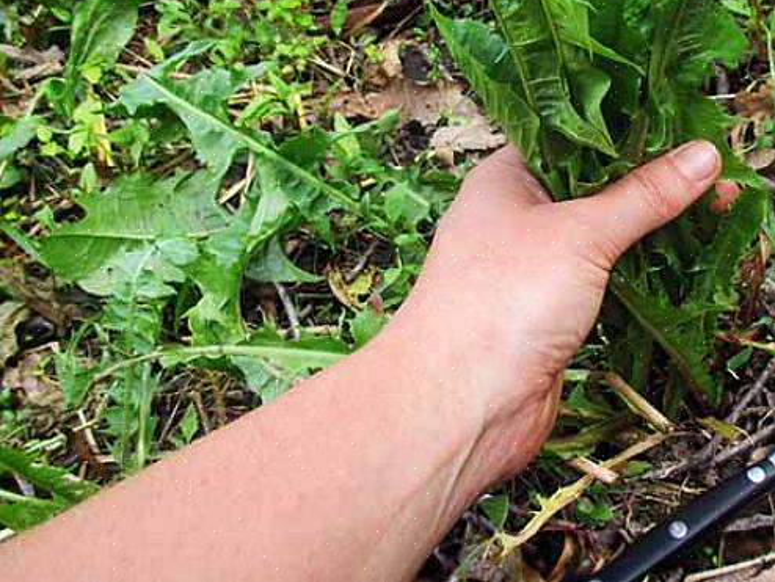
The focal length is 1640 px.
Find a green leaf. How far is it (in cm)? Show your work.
Location: (218, 127)
Edge pixels: (143, 74), (360, 212)
Span in the image = sqrt((360 - 143)^2 + (212 - 74)^2) = 257 px
True span: about 11.8 cm
Distance = focal length * true span / span in the image = 1640 * 11.8 / 257 = 75.3 cm
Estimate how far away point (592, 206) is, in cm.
59.8
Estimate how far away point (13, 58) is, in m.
0.873
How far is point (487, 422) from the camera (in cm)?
60.7
